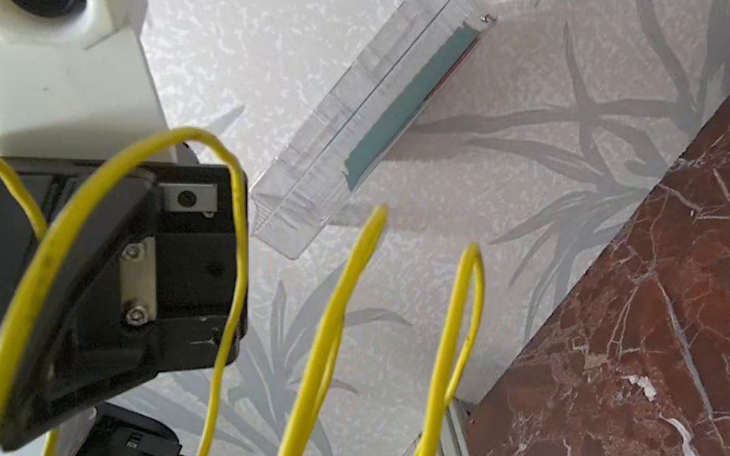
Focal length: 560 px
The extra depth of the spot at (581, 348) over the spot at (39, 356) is 50.9 cm.
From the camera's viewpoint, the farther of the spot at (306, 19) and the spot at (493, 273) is the spot at (493, 273).
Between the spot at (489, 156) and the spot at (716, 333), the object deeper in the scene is the spot at (489, 156).
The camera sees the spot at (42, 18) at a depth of 18.5 cm.
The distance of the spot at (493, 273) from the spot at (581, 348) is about 18.6 cm.
